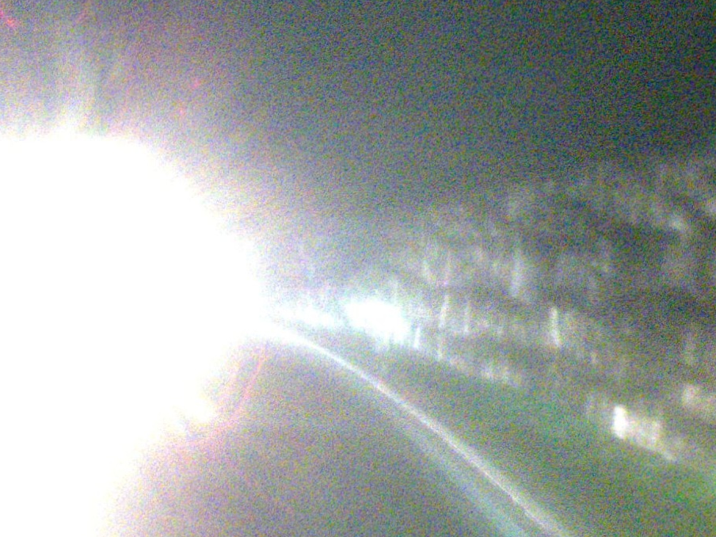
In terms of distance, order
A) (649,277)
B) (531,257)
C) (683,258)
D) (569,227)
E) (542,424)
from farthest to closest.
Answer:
(531,257)
(569,227)
(542,424)
(649,277)
(683,258)

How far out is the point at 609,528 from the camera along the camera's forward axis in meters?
14.8

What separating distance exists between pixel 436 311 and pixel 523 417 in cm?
1738

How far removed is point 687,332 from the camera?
18.3 meters

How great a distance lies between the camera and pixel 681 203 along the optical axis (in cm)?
2003

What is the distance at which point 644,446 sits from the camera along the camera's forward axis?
1974 cm

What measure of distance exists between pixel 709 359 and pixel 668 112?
2917cm

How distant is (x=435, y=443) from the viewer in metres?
23.8

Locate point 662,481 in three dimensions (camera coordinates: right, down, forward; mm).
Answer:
(1876, 1303, 16747)

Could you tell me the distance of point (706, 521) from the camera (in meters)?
14.5

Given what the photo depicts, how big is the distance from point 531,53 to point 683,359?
115ft

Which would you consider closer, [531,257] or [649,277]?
[649,277]

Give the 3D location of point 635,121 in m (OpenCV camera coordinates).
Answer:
(4.91, -2.58, 48.15)

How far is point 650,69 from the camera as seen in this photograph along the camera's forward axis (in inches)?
1848

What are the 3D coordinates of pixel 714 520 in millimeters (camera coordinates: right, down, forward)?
(1885, 1329, 14401)

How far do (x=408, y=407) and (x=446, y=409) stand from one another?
1.79 m

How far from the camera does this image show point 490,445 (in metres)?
22.3

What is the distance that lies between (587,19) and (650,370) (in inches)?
1278

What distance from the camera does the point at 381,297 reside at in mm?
41898

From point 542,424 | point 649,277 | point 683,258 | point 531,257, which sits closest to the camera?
point 683,258

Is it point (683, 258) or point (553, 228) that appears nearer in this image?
point (683, 258)

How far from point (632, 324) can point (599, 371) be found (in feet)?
7.68
